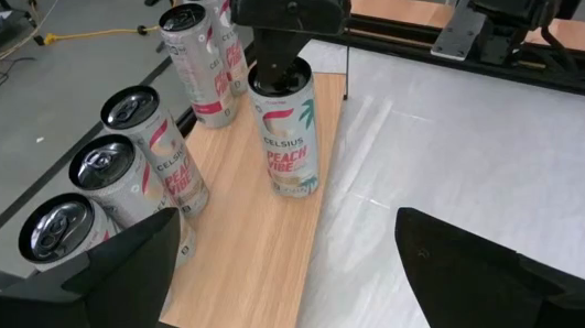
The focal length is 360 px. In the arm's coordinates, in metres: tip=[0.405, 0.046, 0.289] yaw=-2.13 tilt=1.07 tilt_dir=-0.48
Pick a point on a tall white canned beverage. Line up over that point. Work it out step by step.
Tall white canned beverage: at (110, 172)
Going straight down, the gripper lands: below the image
Error right in the image ≈ -0.133 m
Error up in the image ≈ 0.113 m
Image right, in the arm's axes = (cos(yaw), sin(yaw)) = (cos(-2.13), sin(-2.13)) = (-0.531, -0.848)
Image up, in the arm's axes = (-sin(yaw), cos(yaw)) = (0.848, -0.531)
Move = error right * image right + error up * image up = -0.133 * (-0.531, -0.848) + 0.113 * (0.848, -0.531) = (0.166, 0.053) m
Target = tip + move = (0.405, 0.046) + (0.166, 0.053) = (0.571, 0.099) m
Distance to move = sqrt(0.166^2 + 0.053^2) = 0.174 m
Lined up before moving (within 0.02 m)? 0.174 >= 0.02, so no
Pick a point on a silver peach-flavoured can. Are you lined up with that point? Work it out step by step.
Silver peach-flavoured can: at (284, 99)
Going straight down, the gripper lands: below the image
Error right in the image ≈ 0.003 m
Error up in the image ≈ 0.171 m
Image right, in the arm's axes = (cos(yaw), sin(yaw)) = (cos(-2.13), sin(-2.13)) = (-0.531, -0.848)
Image up, in the arm's axes = (-sin(yaw), cos(yaw)) = (0.848, -0.531)
Move = error right * image right + error up * image up = 0.003 * (-0.531, -0.848) + 0.171 * (0.848, -0.531) = (0.143, -0.093) m
Target = tip + move = (0.405, 0.046) + (0.143, -0.093) = (0.548, -0.047) m
Distance to move = sqrt(0.143^2 + (-0.093)^2) = 0.171 m
Lined up (within 0.02 m)? 0.171 >= 0.02, so no
